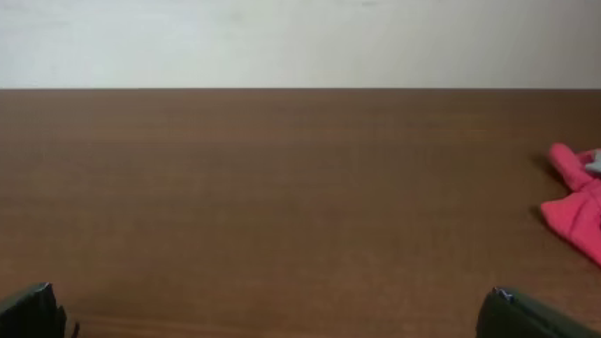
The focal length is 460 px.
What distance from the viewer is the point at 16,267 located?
335mm

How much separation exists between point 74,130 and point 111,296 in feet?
0.917

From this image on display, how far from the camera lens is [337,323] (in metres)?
0.302

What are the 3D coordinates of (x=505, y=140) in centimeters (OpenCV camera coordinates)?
(22.0, -3.2, 50.3)

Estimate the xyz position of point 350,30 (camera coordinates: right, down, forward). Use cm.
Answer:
(6.3, -17.8, 57.5)

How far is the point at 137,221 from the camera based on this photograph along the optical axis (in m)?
0.383

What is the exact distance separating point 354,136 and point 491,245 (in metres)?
0.192

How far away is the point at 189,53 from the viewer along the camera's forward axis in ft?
1.941

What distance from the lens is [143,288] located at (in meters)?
0.321

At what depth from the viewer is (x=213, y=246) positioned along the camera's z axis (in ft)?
1.175

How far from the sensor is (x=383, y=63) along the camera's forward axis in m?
0.600

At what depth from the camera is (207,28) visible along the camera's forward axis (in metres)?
0.573

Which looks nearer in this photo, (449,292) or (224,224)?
(449,292)

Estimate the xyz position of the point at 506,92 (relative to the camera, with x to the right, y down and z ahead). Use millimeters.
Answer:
(269, -101, 607)

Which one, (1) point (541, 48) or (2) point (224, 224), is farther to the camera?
(1) point (541, 48)

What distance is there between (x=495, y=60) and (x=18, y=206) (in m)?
0.575

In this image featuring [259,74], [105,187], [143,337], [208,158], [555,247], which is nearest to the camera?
[143,337]

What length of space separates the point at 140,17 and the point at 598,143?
552mm

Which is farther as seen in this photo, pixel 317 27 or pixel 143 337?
pixel 317 27

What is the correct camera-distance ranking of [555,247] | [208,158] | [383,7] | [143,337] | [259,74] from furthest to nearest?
[259,74] → [383,7] → [208,158] → [555,247] → [143,337]

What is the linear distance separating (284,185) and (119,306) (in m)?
0.181

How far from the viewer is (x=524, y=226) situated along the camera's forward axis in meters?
0.384

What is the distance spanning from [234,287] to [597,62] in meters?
0.555
